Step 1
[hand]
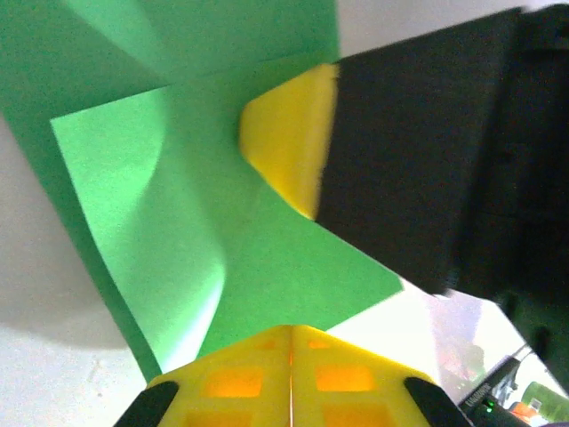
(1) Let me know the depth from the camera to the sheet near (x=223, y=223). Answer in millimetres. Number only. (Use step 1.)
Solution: 113
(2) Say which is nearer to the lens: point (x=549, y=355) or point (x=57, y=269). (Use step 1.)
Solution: point (x=549, y=355)
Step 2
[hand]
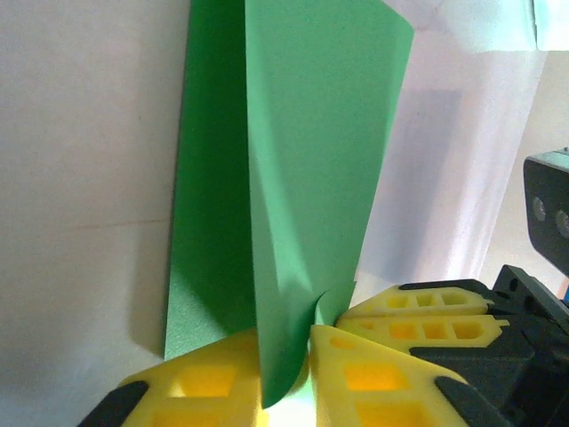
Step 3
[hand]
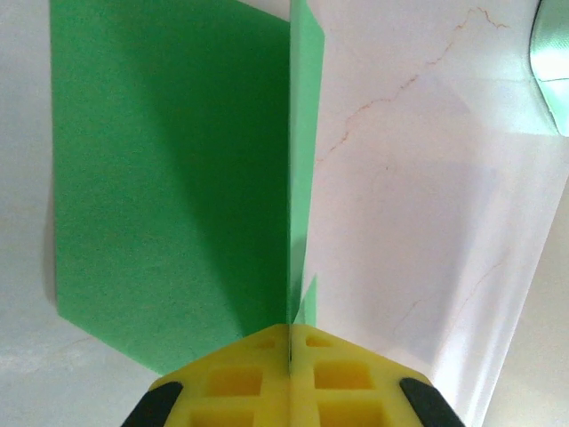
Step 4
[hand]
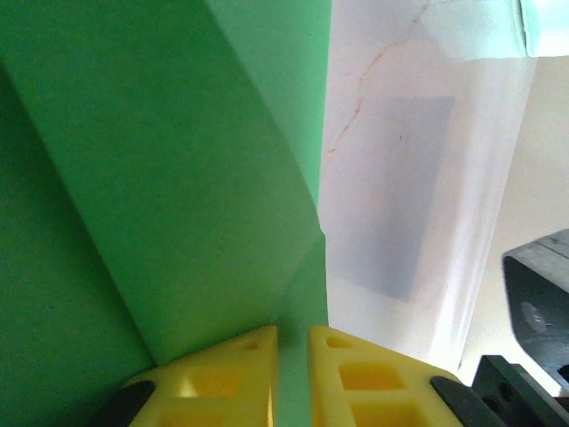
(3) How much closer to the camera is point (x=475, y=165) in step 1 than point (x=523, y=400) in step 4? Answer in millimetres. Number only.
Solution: 56
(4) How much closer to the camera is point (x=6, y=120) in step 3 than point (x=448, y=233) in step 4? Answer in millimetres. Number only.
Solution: 192
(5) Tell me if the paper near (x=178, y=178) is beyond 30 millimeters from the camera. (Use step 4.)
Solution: yep
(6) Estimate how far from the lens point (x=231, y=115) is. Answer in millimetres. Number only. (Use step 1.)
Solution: 104
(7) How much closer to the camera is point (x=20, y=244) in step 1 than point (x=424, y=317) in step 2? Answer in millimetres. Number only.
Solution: 60
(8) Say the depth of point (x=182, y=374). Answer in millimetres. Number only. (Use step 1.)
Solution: 66
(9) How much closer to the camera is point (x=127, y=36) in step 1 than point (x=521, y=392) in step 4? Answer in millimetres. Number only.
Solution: 46
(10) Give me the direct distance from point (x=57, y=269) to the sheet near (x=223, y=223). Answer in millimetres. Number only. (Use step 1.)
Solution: 47
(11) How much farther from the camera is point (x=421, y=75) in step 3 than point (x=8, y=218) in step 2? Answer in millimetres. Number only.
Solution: 150
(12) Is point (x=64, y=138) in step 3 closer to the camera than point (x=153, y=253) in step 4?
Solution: nope
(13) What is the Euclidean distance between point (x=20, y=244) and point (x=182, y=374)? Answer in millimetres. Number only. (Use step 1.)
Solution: 52
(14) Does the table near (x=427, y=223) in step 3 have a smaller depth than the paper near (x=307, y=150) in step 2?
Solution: nope
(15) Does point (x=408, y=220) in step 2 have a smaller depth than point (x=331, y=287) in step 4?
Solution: nope
